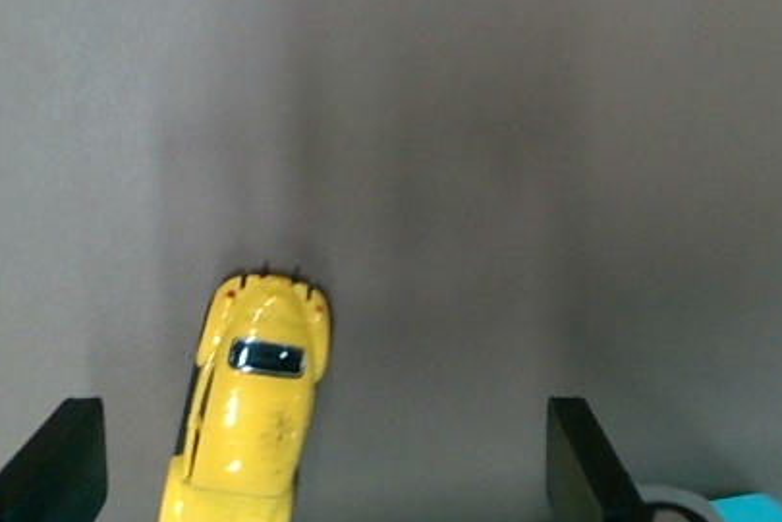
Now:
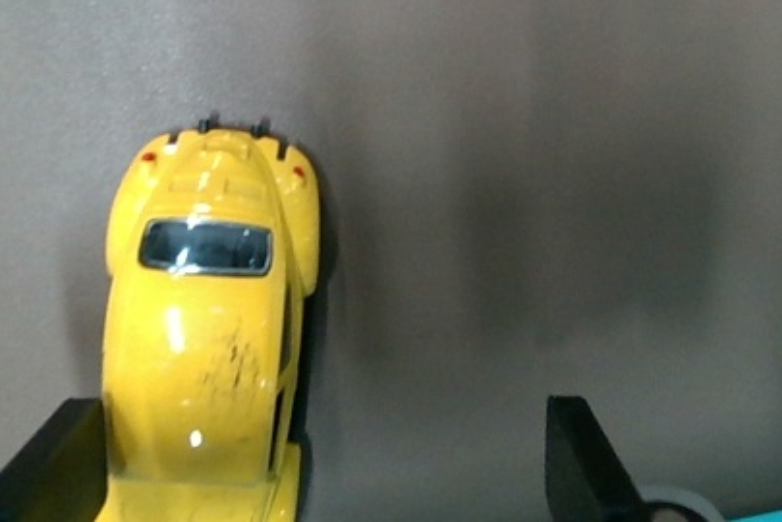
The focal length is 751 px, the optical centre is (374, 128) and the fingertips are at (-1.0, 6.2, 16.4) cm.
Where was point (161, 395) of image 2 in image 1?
[232, 444]
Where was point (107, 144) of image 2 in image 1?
[197, 273]
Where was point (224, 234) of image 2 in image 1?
[277, 350]
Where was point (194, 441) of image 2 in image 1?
[246, 472]
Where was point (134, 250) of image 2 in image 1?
[223, 356]
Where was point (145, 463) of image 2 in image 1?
[212, 482]
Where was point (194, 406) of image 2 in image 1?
[252, 452]
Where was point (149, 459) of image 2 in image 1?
[215, 480]
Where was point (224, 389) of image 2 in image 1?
[272, 442]
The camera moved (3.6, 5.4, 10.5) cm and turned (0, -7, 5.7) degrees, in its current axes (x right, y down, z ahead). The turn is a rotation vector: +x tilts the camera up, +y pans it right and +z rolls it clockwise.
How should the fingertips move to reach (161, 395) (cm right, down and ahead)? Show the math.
Match in image 1: (232, 444)
Lens distortion: small
With the camera's turn undone = (232, 444) rotated by (0, 7, -5.7) degrees = (357, 448)
Parallax in x = 357 - 161 = 196 px
Pixels from centre = 357 - 374 = -17 px
Depth = (focal length * move right - pixels from centre * move ahead) / parallax = (751 * 3.6 - (-17) * 10.5) / 196 = (2703.6 - (-178.5)) / 196 = 2882.1 / 196 = 14.7 cm
Right of the camera = (x - centre x) * depth / focal length = (161 - 374) * 14.7 / 751 = -4.2 cm
Down from the camera = (y - centre y) * depth / focal length = (395 - 128) * 14.7 / 751 = 5.2 cm
From the fingertips = (right, down, depth) - fingertips = (-4.2, 5.2, 14.7) - (-1.0, 6.2, 16.4) = (-3.2, -1.0, -1.7) cm
Between the fingers? maybe
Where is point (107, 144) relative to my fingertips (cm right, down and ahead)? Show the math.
Match in image 1: (197, 273)
Lens distortion: small
With the camera's turn undone = (197, 273) rotated by (0, 7, -5.7) degrees = (306, 282)
Parallax in x = 306 - 107 = 199 px
Pixels from centre = 306 - 374 = -68 px
Depth = (focal length * move right - pixels from centre * move ahead) / parallax = (751 * 3.6 - (-68) * 10.5) / 199 = (2703.6 - (-714)) / 199 = 3417.6 / 199 = 17.2 cm
Right of the camera = (x - centre x) * depth / focal length = (107 - 374) * 17.2 / 751 = -6.1 cm
Down from the camera = (y - centre y) * depth / focal length = (144 - 128) * 17.2 / 751 = 0.4 cm
From the fingertips = (right, down, depth) - fingertips = (-6.1, 0.4, 17.2) - (-1.0, 6.2, 16.4) = (-5.1, -5.8, 0.8) cm
Between the fingers? no
